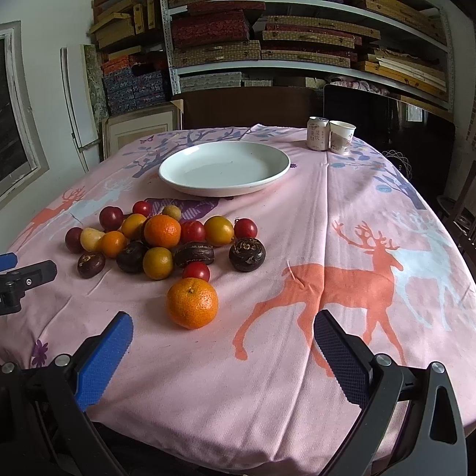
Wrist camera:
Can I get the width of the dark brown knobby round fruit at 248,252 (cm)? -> 4.0 cm
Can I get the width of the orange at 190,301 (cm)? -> 4.5 cm
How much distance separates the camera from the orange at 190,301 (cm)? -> 18.0 cm
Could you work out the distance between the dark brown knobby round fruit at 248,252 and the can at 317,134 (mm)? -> 458 mm
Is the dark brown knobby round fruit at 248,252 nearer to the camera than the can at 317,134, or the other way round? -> the dark brown knobby round fruit
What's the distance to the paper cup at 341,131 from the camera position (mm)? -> 461 mm
